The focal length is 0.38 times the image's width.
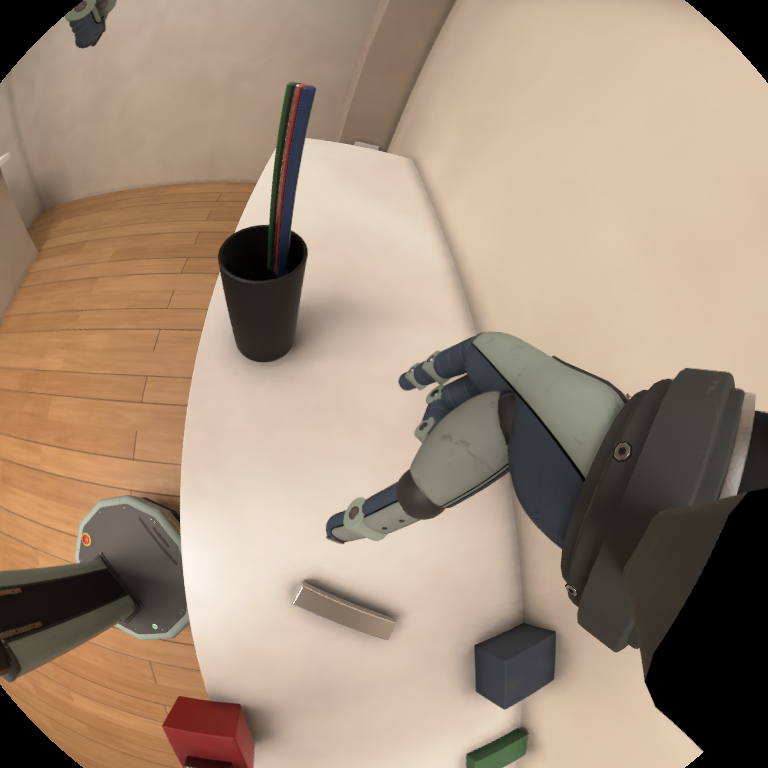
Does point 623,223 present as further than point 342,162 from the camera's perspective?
No

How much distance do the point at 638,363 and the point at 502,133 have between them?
41.4 cm

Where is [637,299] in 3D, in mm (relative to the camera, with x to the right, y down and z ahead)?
(224, -75, 184)

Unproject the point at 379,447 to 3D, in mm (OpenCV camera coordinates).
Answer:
(-5, 68, 310)

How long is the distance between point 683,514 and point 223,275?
0.839 ft

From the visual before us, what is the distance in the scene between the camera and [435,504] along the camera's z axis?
3.41 inches

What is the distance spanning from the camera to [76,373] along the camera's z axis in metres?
0.895

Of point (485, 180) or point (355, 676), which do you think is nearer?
point (355, 676)

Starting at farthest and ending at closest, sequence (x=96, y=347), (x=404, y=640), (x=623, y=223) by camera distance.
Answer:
(x=96, y=347)
(x=404, y=640)
(x=623, y=223)

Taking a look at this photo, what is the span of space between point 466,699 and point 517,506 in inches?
10.64

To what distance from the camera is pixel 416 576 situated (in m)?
0.261

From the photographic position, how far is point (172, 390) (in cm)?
107.2

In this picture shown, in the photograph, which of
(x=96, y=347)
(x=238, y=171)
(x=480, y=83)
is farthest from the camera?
(x=238, y=171)

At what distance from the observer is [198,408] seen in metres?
0.264

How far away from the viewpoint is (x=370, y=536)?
10.3 cm

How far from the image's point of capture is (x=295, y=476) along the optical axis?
0.887 feet

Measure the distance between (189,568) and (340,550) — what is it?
15.3 centimetres

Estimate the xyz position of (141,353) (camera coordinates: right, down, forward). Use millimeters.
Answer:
(-1168, -147, 1074)

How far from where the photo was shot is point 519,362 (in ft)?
0.271

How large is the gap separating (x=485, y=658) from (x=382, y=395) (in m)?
0.339

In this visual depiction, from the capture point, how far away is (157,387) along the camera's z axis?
1050mm

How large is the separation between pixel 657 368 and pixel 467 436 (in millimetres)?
225
